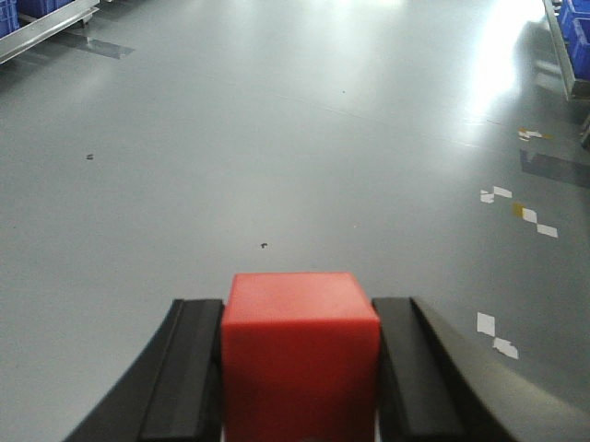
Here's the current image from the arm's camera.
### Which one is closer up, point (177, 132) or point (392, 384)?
It looks like point (392, 384) is nearer.

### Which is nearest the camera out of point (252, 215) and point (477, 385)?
Point (477, 385), by the look of it.

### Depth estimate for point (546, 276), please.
The camera is 1.49 m from point (546, 276).

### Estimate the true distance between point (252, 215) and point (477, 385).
Best guess: 1.47 m.

